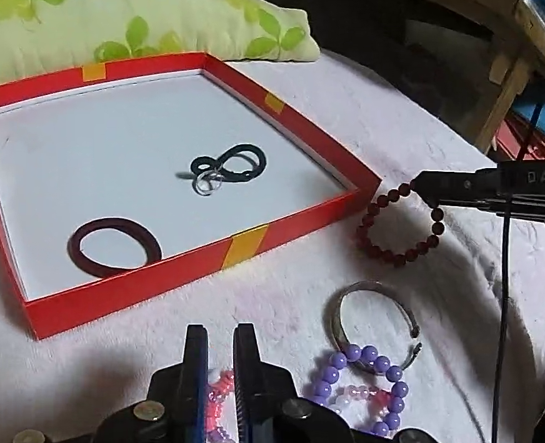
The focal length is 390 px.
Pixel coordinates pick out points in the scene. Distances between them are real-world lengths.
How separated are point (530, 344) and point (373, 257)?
16.3cm

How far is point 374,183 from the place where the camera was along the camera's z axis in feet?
0.960

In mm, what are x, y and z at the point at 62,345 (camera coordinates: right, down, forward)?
(-104, 62, 164)

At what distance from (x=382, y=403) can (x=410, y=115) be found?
469 millimetres

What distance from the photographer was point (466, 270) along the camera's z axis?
29.6 centimetres

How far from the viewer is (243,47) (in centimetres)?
49.8

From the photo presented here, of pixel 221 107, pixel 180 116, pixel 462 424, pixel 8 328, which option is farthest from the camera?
pixel 221 107

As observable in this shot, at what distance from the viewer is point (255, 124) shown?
0.367m

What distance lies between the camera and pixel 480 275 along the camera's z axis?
0.976 ft

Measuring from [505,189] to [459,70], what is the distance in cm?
75.1

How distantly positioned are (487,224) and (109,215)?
14.51 inches

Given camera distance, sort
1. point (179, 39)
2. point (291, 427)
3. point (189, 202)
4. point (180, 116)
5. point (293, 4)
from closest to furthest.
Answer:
point (291, 427) → point (189, 202) → point (180, 116) → point (179, 39) → point (293, 4)

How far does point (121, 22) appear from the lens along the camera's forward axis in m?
0.377

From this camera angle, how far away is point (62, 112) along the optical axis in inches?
12.04

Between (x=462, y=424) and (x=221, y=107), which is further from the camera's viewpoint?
(x=221, y=107)

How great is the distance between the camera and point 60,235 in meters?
0.208

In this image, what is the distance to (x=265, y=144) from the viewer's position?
1.124 ft

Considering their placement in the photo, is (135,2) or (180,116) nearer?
(180,116)

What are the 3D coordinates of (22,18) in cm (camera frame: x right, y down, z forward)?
(-26.0, -22.9, 30.9)

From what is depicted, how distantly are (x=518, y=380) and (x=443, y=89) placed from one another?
0.779 metres

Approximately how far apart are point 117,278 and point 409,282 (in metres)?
0.198

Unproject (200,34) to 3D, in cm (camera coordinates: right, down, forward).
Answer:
(-8.6, -24.2, 44.7)

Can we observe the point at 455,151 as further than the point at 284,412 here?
Yes
